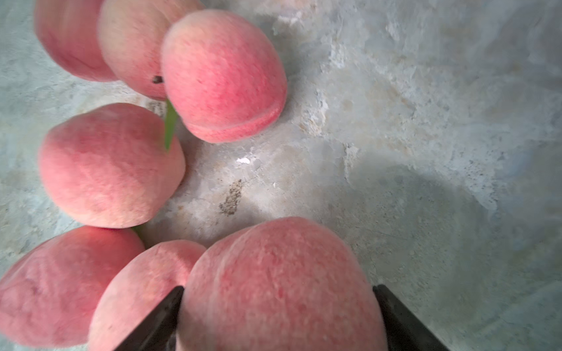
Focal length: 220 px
Which of the fuzzy pink-and-cream peach at pixel (275, 267) and the point at (228, 206) is the camera farther from? Use a full sentence.
Between the fuzzy pink-and-cream peach at pixel (275, 267) and the point at (228, 206), the object deeper in the scene is the point at (228, 206).

What depth would a depth sensor at the camera report for the point at (379, 9)? Use a full sentence.
The point at (379, 9) is at a depth of 15.9 cm.

How far off is the point at (219, 109) from whoever took this picture? Use a full sentence.
The point at (219, 109) is at a depth of 12.0 cm.

Distance, the fuzzy pink-and-cream peach at pixel (275, 267) to the point at (379, 9)? Use a full sentence.
The fuzzy pink-and-cream peach at pixel (275, 267) and the point at (379, 9) sit about 17.9 cm from each other.

Determine whether the point at (241, 262) is located at a distance greater than 10 cm from the camera. Yes or no?
no

distance the point at (290, 49) and the point at (219, 109)
Use a full sentence.
The point at (290, 49) and the point at (219, 109) are 8.9 cm apart.

